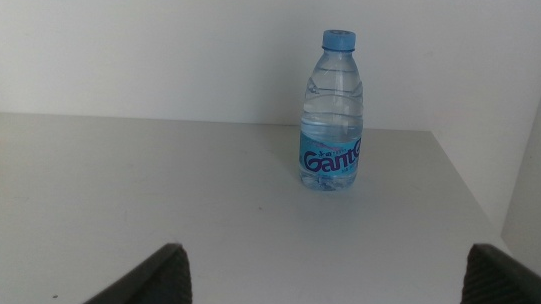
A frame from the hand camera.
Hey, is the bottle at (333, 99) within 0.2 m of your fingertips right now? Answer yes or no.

no

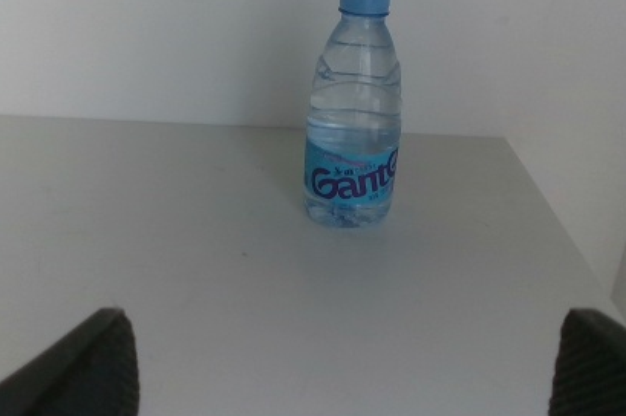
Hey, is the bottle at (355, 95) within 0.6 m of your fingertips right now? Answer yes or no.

yes

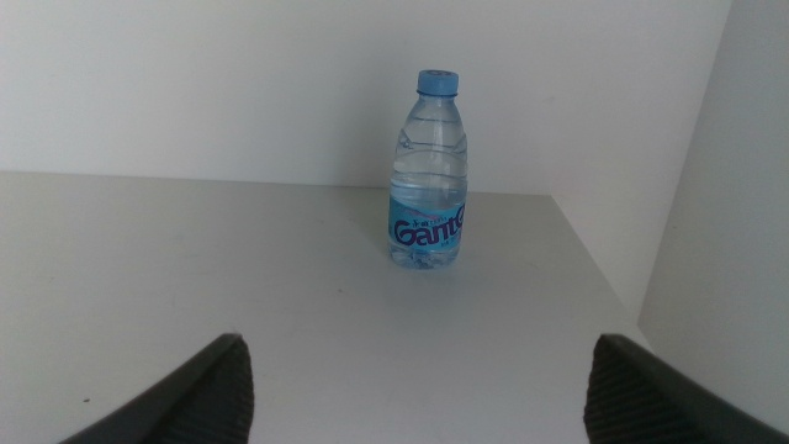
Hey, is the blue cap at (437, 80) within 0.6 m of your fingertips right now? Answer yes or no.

yes

